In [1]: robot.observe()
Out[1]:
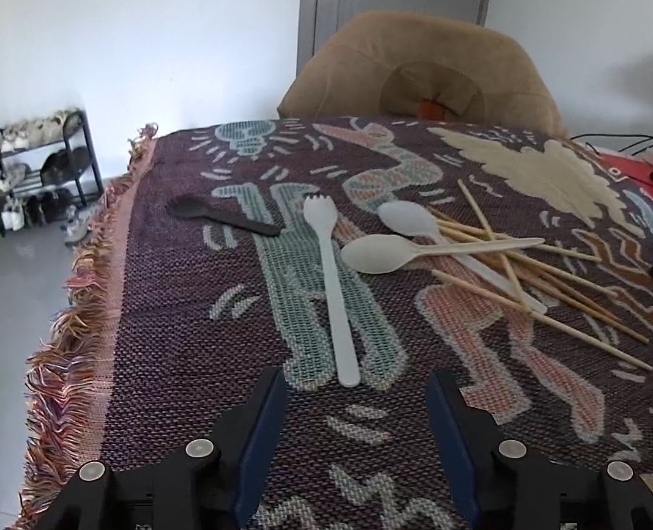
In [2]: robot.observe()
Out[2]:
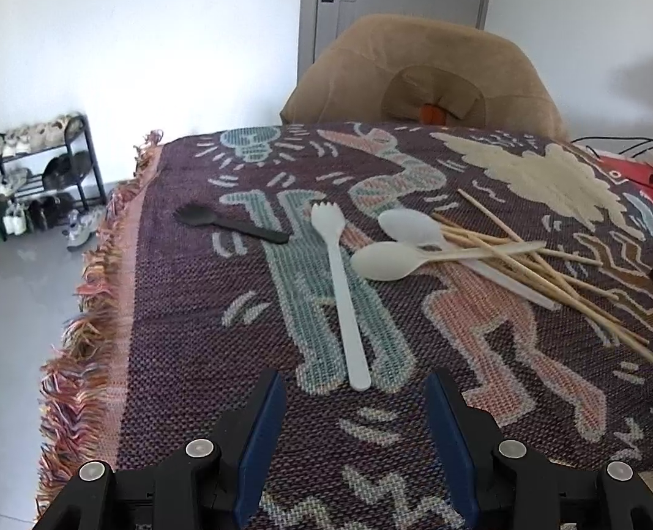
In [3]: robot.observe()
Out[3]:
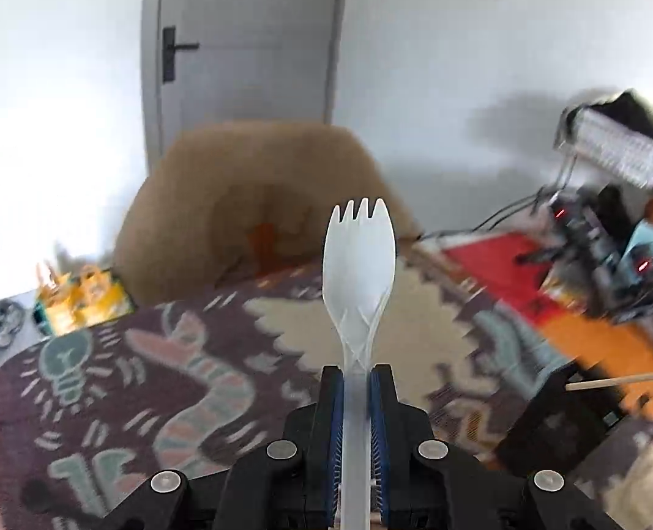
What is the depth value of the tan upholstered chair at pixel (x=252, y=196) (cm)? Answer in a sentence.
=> From where the picture was taken, the tan upholstered chair at pixel (x=252, y=196) is about 67.8 centimetres away.
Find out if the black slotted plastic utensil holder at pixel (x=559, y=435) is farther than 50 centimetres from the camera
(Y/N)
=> N.
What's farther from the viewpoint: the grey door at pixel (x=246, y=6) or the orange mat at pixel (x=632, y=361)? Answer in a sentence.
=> Looking at the grey door at pixel (x=246, y=6) and the orange mat at pixel (x=632, y=361), the one further back is the grey door.
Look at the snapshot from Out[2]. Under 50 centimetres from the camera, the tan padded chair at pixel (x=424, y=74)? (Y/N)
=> N.
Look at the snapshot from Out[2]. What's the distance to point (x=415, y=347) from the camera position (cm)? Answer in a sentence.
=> Along the camera's viewing axis, point (x=415, y=347) is 22.1 centimetres out.
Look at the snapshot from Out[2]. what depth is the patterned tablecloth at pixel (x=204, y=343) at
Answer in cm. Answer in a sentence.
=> The patterned tablecloth at pixel (x=204, y=343) is at a depth of 21.6 centimetres.
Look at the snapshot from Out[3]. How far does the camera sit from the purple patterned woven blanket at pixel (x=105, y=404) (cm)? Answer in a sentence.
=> Seen from the camera, the purple patterned woven blanket at pixel (x=105, y=404) lies at a depth of 33.0 centimetres.
